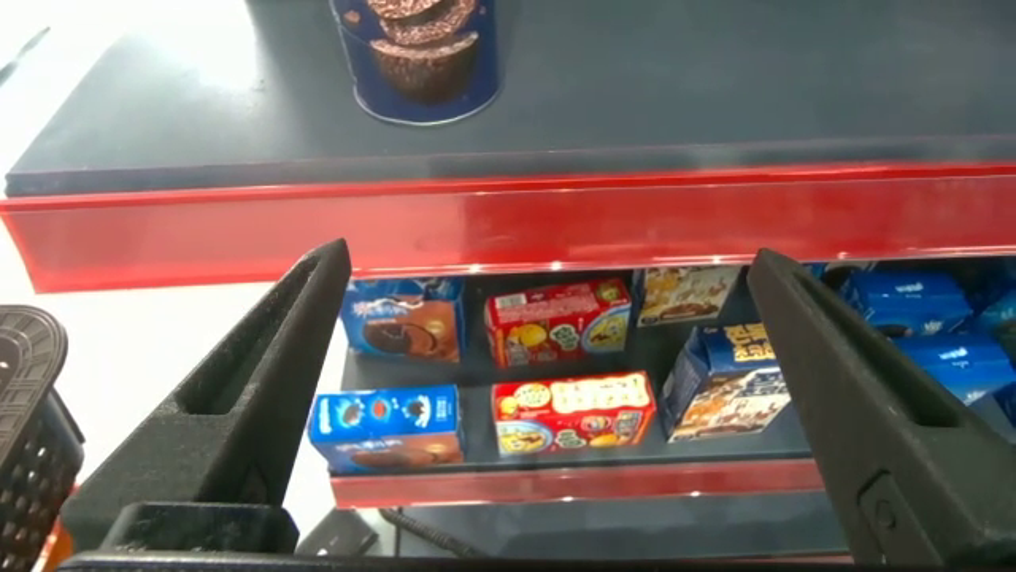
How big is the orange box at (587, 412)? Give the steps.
Actual size ≈ 15.0 cm
Edges: (495, 420), (654, 407)
Apparent size = √((654 − 495)² + (420 − 407)²) = 160 px
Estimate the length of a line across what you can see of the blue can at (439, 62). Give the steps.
Actual size ≈ 6.1 cm
Edges: (348, 62), (496, 62)
Apparent size = 496 − 348 = 148 px
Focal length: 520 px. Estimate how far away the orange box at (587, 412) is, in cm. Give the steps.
Distance from the camera = focal length × actual size ÷ apparent size = 520 × 15.0 ÷ 160 = 48.8 cm
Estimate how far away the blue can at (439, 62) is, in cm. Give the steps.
Distance from the camera = focal length × actual size ÷ apparent size = 520 × 6.1 ÷ 148 = 21.4 cm
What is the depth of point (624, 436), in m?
0.524
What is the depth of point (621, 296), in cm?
56.2
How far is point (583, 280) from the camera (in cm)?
57.2
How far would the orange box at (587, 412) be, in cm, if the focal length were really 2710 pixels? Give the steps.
Distance from the camera = focal length × actual size ÷ apparent size = 2710 × 15.0 ÷ 160 = 254.1 cm
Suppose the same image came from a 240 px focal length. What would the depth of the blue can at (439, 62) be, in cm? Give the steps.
Distance from the camera = focal length × actual size ÷ apparent size = 240 × 6.1 ÷ 148 = 9.9 cm
